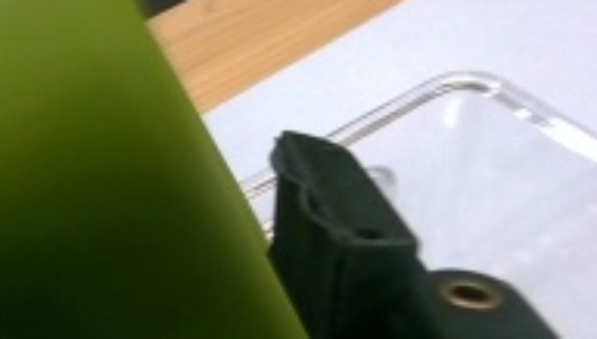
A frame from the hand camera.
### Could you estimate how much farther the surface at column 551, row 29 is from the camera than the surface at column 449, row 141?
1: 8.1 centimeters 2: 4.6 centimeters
2: 4.6 centimeters

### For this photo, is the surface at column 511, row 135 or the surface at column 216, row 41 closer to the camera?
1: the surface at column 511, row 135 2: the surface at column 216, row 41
1: the surface at column 511, row 135

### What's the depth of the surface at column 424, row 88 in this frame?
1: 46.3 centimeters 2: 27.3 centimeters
2: 27.3 centimeters

